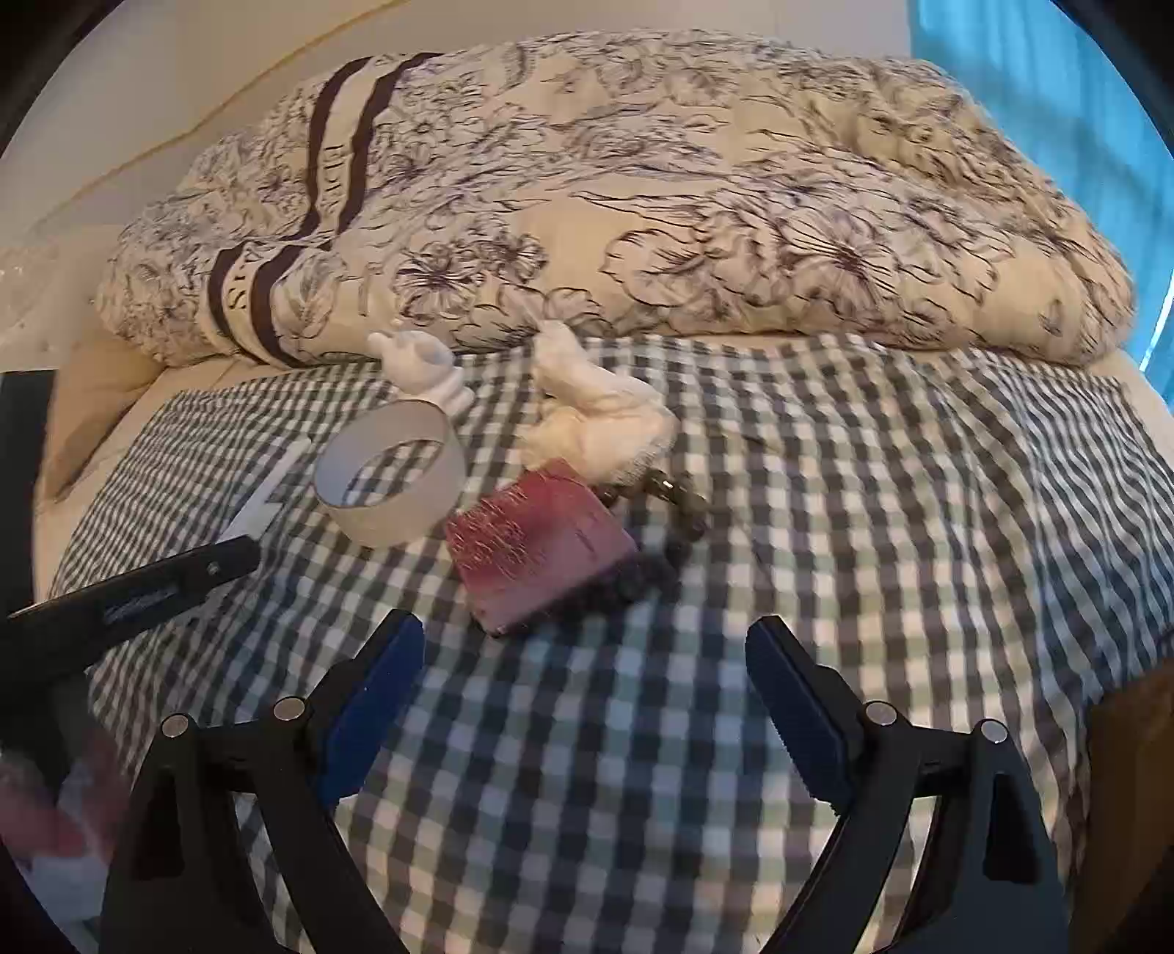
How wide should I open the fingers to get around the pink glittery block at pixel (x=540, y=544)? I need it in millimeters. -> 67 millimeters.
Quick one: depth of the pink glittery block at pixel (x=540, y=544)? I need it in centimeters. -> 18.1 centimeters.
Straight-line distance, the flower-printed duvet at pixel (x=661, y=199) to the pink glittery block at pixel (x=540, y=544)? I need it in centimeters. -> 23.1 centimeters.
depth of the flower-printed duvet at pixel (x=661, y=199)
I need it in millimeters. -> 248 millimeters.
